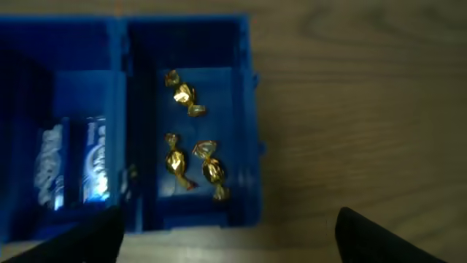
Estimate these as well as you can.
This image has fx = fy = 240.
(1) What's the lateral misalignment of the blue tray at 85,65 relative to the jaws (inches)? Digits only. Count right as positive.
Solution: -5.9
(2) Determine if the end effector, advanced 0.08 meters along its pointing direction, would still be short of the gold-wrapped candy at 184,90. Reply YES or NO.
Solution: YES.
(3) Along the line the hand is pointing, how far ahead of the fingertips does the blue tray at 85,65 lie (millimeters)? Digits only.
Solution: 163
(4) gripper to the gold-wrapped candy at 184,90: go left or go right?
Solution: left
